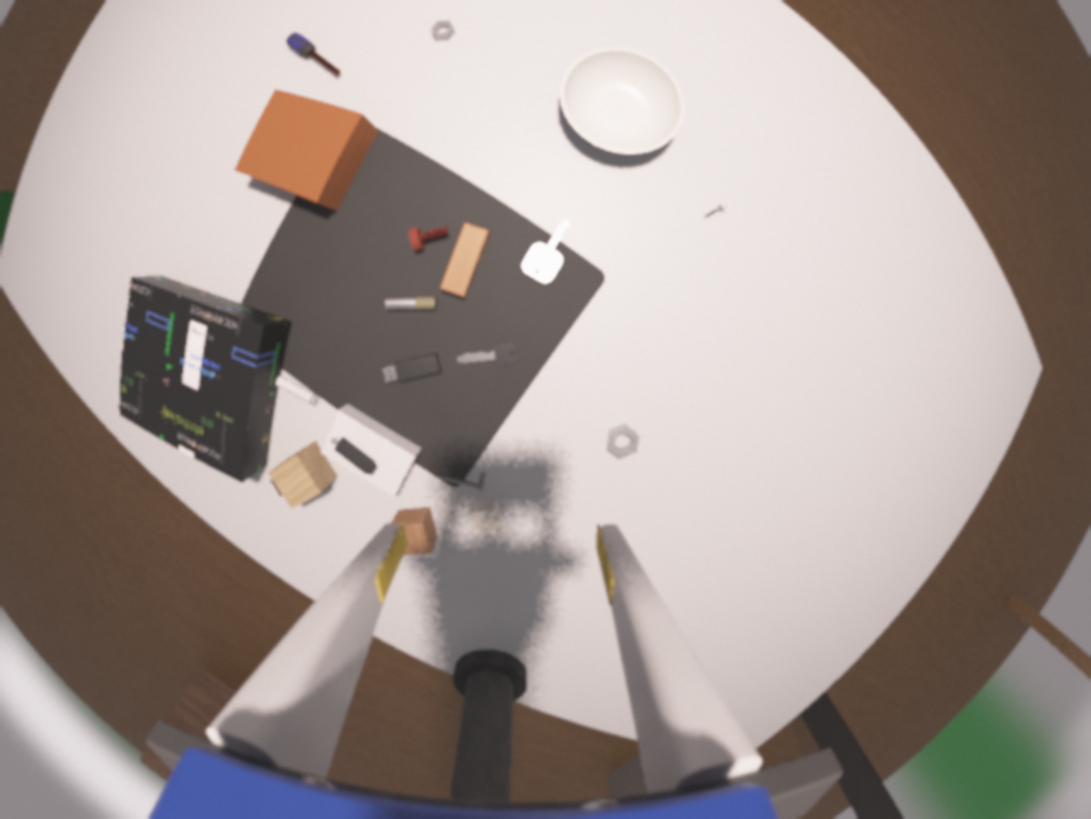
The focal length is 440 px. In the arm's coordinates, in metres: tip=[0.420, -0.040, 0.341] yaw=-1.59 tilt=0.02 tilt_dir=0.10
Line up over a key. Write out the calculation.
Key: pixel (496, 355)
Spot straight below the gripper: (522, 376)
Gap right in the image ≈ -0.021 m
Gap up in the image ≈ 0.019 m
Image right, in the arm's axes = (cos(yaw), sin(yaw)) = (cos(-1.59), sin(-1.59)) = (-0.019, -1.000)
Image up, in the arm's axes = (-sin(yaw), cos(yaw)) = (1.000, -0.019)
Move = gap right * image right + gap up * image up = -0.021 * (-0.019, -1.000) + 0.019 * (1.000, -0.019) = (0.019, 0.021) m
Goal = tip + move = (0.420, -0.040) + (0.019, 0.021) = (0.439, -0.019) m
Distance to move = sqrt(0.019^2 + 0.021^2) = 0.028 m
Lined up already (within 0.02 m)? 0.028 >= 0.02, so no
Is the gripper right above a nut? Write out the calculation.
Nut: pixel (628, 447)
Spot straight below the gripper: (522, 376)
Gap right in the image ≈ 0.094 m
Gap up in the image ≈ -0.063 m
Image right, in the arm's axes = (cos(yaw), sin(yaw)) = (cos(-1.59), sin(-1.59)) = (-0.019, -1.000)
Image up, in the arm's axes = (-sin(yaw), cos(yaw)) = (1.000, -0.019)
Move = gap right * image right + gap up * image up = 0.094 * (-0.019, -1.000) + (-0.063) * (1.000, -0.019) = (-0.065, -0.093) m
Goal = tip + move = (0.420, -0.040) + (-0.065, -0.093) = (0.355, -0.133) m
Distance to move = sqrt((-0.065)^2 + (-0.093)^2) = 0.113 m
Lined up (within 0.02 m)? 0.113 >= 0.02, so no
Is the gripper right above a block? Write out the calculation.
Block: pixel (464, 260)
Spot straight below the gripper: (522, 376)
Gap right in the image ≈ -0.046 m
Gap up in the image ≈ 0.099 m
Image right, in the arm's axes = (cos(yaw), sin(yaw)) = (cos(-1.59), sin(-1.59)) = (-0.019, -1.000)
Image up, in the arm's axes = (-sin(yaw), cos(yaw)) = (1.000, -0.019)
Move = gap right * image right + gap up * image up = -0.046 * (-0.019, -1.000) + 0.099 * (1.000, -0.019) = (0.100, 0.044) m
Goal = tip + move = (0.420, -0.040) + (0.100, 0.044) = (0.520, 0.004) m
Distance to move = sqrt(0.100^2 + 0.044^2) = 0.109 m
Lined up (within 0.02 m)? 0.109 >= 0.02, so no
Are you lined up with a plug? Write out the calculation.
Plug: pixel (353, 454)
Spot straight below the gripper: (522, 376)
Gap right in the image ≈ -0.148 m
Gap up in the image ≈ -0.062 m
Image right, in the arm's axes = (cos(yaw), sin(yaw)) = (cos(-1.59), sin(-1.59)) = (-0.019, -1.000)
Image up, in the arm's axes = (-sin(yaw), cos(yaw)) = (1.000, -0.019)
Move = gap right * image right + gap up * image up = -0.148 * (-0.019, -1.000) + (-0.062) * (1.000, -0.019) = (-0.059, 0.149) m
Goal = tip + move = (0.420, -0.040) + (-0.059, 0.149) = (0.361, 0.109) m
Distance to move = sqrt((-0.059)^2 + 0.149^2) = 0.160 m
Lined up (within 0.02 m)? 0.160 >= 0.02, so no
